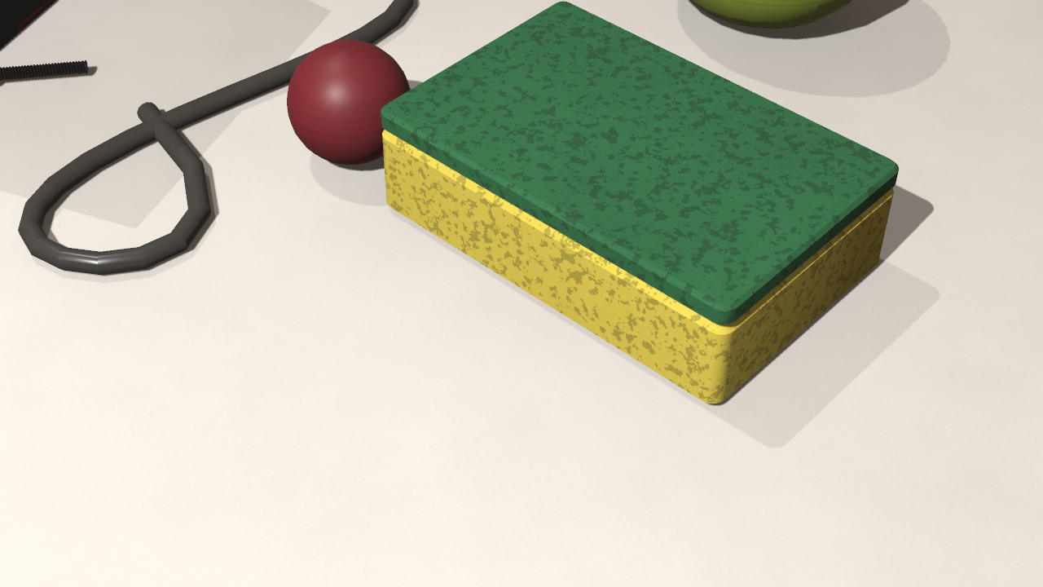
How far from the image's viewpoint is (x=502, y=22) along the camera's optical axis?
46.8 cm

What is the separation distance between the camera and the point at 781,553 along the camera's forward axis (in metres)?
0.32

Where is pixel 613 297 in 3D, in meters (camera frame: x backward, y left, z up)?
(-0.353, -0.021, -0.001)

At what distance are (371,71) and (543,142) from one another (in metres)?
0.05

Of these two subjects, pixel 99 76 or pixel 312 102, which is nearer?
pixel 312 102

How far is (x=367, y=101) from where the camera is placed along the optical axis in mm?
394

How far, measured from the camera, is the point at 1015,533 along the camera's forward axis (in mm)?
325

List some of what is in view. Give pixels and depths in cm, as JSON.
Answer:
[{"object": "bolt", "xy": [43, 70], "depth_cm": 44.1}, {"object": "ball", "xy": [344, 99], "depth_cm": 39.3}]

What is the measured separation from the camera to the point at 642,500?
33.1 centimetres

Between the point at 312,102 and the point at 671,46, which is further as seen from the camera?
the point at 671,46

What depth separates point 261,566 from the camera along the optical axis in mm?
317

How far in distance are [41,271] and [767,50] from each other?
0.713 ft

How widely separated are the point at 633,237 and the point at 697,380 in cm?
3.5

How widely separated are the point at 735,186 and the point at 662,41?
0.11 m

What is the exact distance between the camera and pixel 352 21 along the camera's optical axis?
468 mm

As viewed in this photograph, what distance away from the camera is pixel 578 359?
0.36m

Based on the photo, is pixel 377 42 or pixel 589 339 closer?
pixel 589 339

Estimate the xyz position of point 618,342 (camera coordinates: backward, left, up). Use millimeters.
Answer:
(-361, -23, -11)
